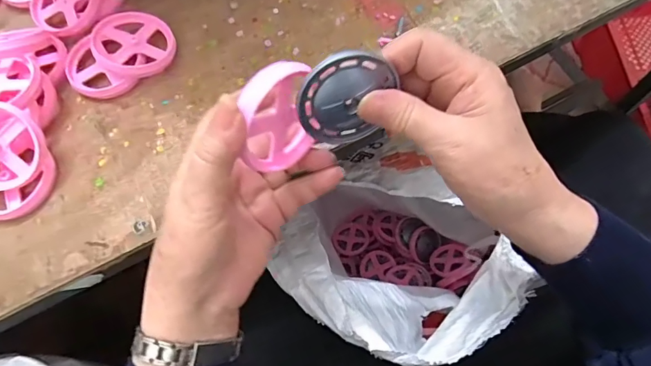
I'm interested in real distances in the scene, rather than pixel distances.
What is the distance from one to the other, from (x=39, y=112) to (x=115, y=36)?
0.086 m

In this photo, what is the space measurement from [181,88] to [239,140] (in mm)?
174

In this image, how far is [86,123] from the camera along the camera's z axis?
35.6 cm

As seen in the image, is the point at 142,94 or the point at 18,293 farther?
the point at 142,94

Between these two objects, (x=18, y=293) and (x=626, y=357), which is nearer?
(x=626, y=357)

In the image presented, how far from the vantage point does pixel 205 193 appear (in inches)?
8.63

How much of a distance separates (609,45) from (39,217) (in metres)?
1.179

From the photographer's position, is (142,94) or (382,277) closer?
(142,94)

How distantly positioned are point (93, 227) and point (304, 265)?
0.597ft

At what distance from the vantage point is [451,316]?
14.90 inches

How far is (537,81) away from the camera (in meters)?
1.194

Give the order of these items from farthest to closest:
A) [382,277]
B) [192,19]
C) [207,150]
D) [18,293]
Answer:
1. [382,277]
2. [192,19]
3. [18,293]
4. [207,150]

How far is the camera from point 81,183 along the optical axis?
0.336 meters

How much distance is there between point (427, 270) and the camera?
72.6 cm

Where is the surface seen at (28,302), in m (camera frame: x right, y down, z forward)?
(-0.209, 0.084, 0.308)

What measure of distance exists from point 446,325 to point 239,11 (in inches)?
13.23

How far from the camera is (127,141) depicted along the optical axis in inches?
13.65

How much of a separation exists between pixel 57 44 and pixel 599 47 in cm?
115.9

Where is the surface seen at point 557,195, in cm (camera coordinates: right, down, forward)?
(12.4, 0.7, 22.7)

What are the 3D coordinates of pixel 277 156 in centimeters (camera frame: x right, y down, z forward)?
(-2.9, -1.6, 25.9)

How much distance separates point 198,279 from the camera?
0.230 m

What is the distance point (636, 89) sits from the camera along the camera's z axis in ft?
2.992

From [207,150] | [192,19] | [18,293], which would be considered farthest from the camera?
[192,19]
